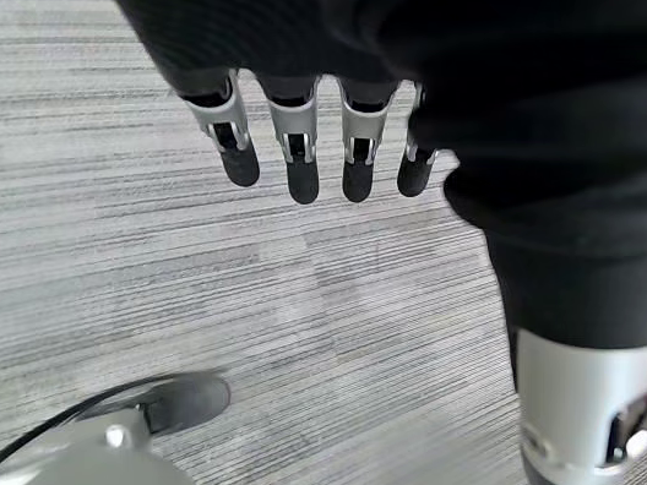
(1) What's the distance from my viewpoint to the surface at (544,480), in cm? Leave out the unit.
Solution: 7.8
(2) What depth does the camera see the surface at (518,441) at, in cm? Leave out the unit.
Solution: 59.3
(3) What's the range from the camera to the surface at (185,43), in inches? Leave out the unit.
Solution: 3.1
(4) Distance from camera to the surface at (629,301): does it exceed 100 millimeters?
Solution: no
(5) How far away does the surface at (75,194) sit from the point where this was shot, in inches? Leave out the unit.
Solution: 20.1
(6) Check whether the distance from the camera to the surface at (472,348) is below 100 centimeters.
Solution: yes
